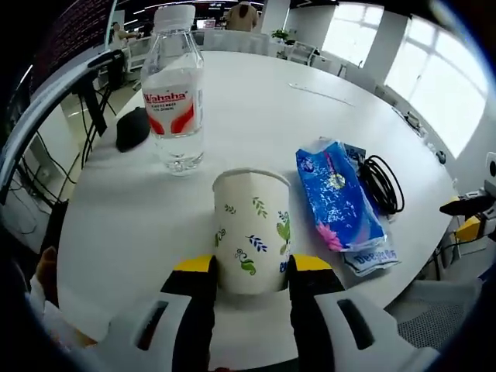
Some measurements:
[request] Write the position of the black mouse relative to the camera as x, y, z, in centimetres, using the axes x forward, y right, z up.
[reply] (18.3, -17.6, 8.4)
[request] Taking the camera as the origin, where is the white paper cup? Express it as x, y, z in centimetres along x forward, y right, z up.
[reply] (10.0, -0.1, -0.8)
